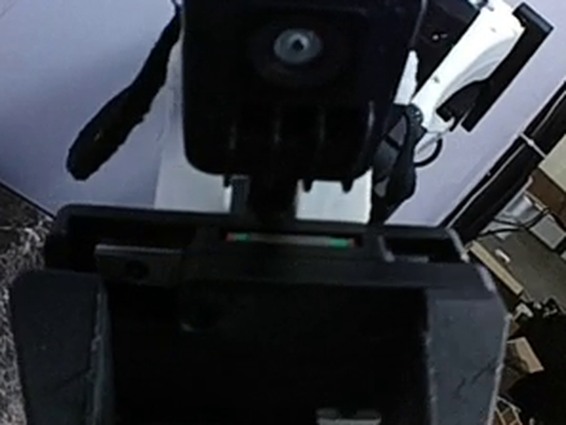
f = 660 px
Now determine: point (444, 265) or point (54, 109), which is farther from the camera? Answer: point (54, 109)
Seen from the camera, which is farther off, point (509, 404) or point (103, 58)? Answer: point (509, 404)
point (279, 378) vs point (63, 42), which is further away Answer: point (63, 42)
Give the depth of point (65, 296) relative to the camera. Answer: about 12.6cm
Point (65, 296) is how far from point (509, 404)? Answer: about 323.2cm
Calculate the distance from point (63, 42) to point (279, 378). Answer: about 56.8cm
